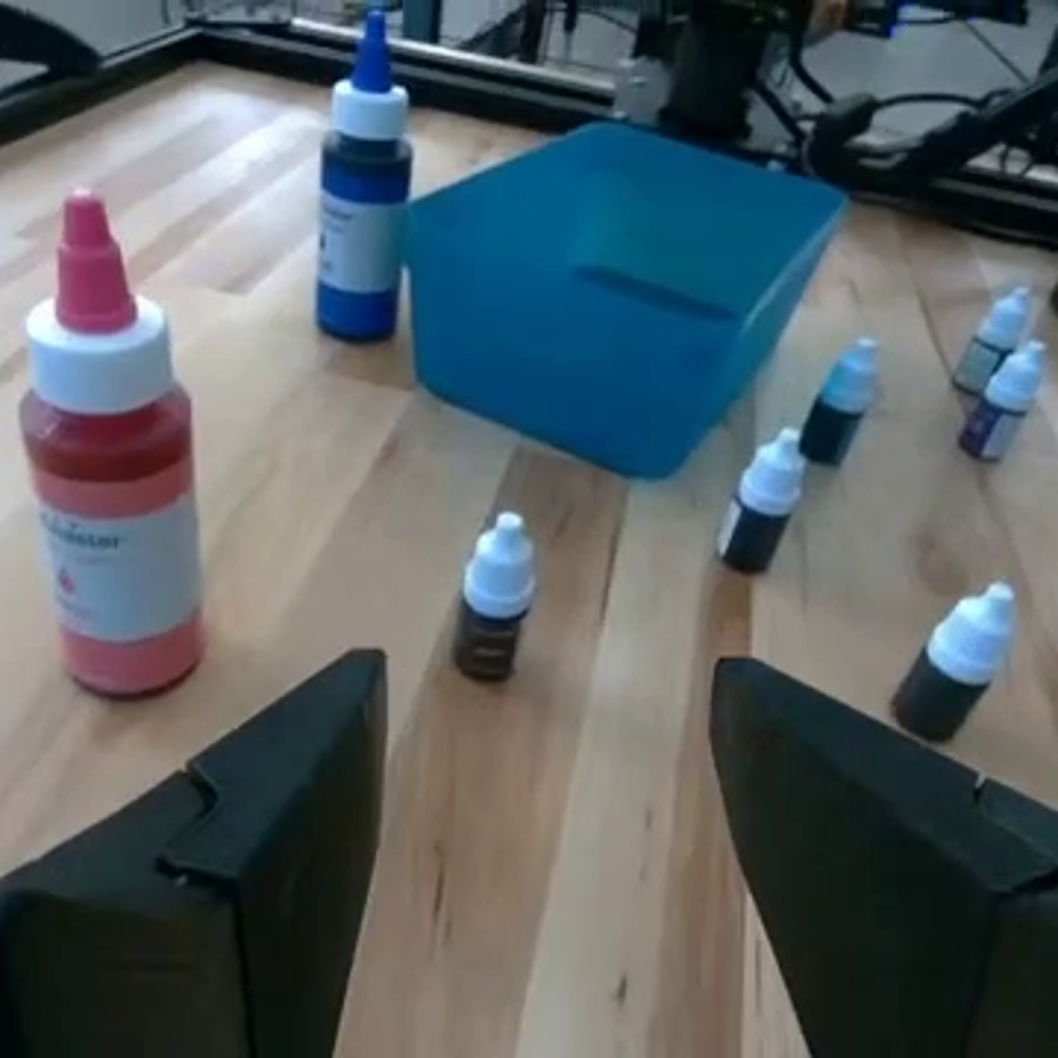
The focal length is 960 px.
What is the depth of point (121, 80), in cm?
59.8
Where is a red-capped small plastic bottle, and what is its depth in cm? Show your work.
Pixel: (104, 401)
Edge pixels: (26, 449), (190, 438)
Span in the image = sqrt((190 - 26)^2 + (449 - 438)^2) = 164 px
Actual span ≈ 3.2 cm
Distance from the camera = focal length * actual span / span in the image = 960 * 3.2 / 164 = 18.7 cm
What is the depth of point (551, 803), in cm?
22.7
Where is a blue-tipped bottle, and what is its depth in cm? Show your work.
Pixel: (365, 148)
Edge pixels: (321, 174), (409, 177)
Span in the image = sqrt((409 - 321)^2 + (177 - 174)^2) = 88 px
Actual span ≈ 3.3 cm
Distance from the camera = focal length * actual span / span in the image = 960 * 3.3 / 88 = 36.0 cm
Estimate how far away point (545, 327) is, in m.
0.322
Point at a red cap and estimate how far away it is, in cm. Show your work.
Pixel: (92, 268)
Edge pixels: (95, 195), (95, 333)
Span in the image = 333 - 195 = 138 px
Actual span ≈ 2.5 cm
Distance from the camera = focal length * actual span / span in the image = 960 * 2.5 / 138 = 17.4 cm
